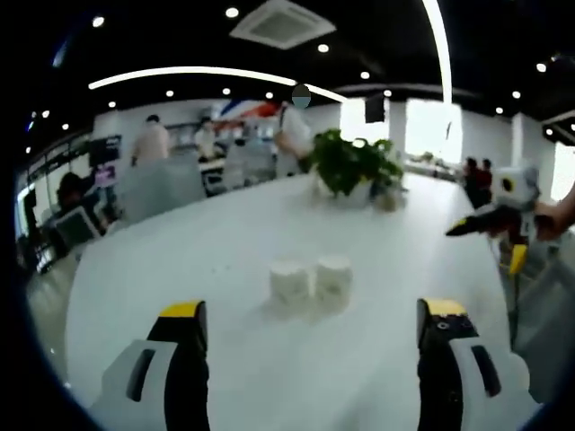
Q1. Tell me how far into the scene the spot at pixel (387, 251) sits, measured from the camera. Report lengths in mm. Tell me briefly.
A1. Around 443 millimetres.

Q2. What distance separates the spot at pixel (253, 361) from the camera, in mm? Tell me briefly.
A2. The depth is 197 millimetres.

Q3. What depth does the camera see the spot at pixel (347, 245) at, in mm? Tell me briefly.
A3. It's roughly 477 millimetres from the lens.

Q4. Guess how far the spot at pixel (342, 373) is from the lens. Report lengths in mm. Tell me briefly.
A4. Approximately 181 millimetres.

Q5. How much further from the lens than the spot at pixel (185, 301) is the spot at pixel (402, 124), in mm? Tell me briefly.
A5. Something like 3776 millimetres.

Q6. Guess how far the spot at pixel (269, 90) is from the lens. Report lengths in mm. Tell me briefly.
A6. Depth: 4623 millimetres.

